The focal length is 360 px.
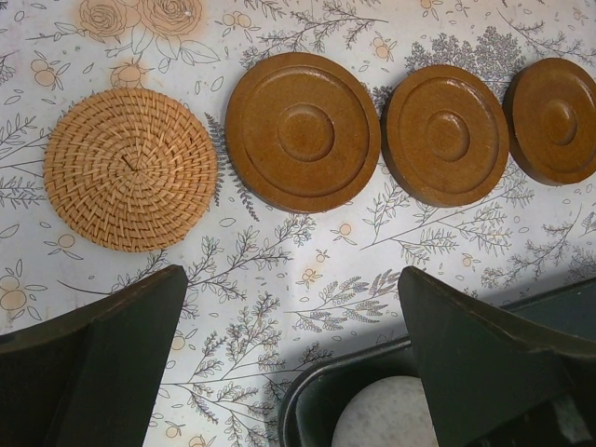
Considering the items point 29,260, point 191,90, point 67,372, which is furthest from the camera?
point 191,90

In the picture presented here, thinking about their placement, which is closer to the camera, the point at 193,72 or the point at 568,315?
the point at 193,72

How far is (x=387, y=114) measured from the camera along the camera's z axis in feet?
0.856

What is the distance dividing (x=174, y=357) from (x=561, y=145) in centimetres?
34.9

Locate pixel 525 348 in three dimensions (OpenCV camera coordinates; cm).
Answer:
(4.3, 2.3, 6.9)

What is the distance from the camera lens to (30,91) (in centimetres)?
20.9

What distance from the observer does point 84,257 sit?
0.213 meters

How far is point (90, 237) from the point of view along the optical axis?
210 mm

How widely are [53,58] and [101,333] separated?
20.4cm

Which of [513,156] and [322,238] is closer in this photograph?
[322,238]

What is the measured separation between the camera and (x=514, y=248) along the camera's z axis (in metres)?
0.300

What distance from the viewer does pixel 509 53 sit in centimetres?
30.8

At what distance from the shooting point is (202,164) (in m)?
0.227

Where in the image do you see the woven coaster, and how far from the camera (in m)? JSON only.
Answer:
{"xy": [130, 169], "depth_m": 0.217}

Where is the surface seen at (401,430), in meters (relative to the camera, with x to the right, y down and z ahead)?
(0.054, 0.107, 0.189)

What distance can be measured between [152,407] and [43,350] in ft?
0.199

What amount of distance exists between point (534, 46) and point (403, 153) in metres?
0.176

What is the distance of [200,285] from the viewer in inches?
9.08
